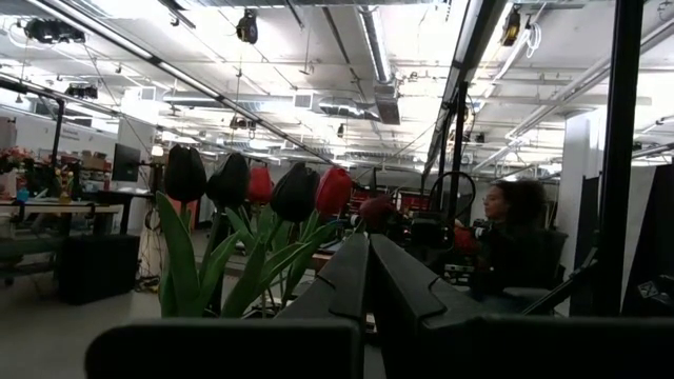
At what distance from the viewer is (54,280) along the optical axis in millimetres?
3288

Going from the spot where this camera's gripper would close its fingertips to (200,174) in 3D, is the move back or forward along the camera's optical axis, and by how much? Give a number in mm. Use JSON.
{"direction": "forward", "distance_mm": 170}

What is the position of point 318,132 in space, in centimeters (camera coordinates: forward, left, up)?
(548.9, 33.4, 97.1)

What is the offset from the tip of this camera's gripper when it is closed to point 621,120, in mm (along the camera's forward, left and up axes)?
(562, -552, 163)

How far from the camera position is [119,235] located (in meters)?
3.391

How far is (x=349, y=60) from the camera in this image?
4.231 metres

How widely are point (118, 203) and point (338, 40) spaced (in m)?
2.999

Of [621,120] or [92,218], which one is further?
[92,218]

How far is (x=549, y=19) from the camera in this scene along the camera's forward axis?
3.162 meters

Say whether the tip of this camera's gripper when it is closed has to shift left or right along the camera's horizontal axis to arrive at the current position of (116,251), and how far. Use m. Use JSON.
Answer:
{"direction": "left", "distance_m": 2.168}

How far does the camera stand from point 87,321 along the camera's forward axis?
2.670 metres

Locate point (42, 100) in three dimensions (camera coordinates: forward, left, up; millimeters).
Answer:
(3783, 3326, 1033)

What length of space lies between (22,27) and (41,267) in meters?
2.845

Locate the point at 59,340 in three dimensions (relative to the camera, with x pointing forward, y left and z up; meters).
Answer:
(2.324, 1.927, -1.020)

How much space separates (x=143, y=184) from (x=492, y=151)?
4977 millimetres

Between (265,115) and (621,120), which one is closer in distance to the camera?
(621,120)

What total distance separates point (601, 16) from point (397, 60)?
1914 millimetres

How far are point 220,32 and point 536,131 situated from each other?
4616 mm

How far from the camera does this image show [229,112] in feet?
17.594

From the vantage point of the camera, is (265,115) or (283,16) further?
(265,115)

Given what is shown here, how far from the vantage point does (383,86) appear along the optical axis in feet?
13.939

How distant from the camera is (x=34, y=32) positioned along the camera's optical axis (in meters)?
4.003

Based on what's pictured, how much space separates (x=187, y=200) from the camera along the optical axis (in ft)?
0.896

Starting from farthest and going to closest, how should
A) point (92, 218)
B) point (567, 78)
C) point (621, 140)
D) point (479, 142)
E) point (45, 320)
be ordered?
point (479, 142)
point (567, 78)
point (92, 218)
point (45, 320)
point (621, 140)

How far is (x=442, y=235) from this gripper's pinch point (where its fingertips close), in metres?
0.544

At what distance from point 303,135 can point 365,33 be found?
2.553 metres

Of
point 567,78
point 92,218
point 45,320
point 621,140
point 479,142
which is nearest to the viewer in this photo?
point 621,140
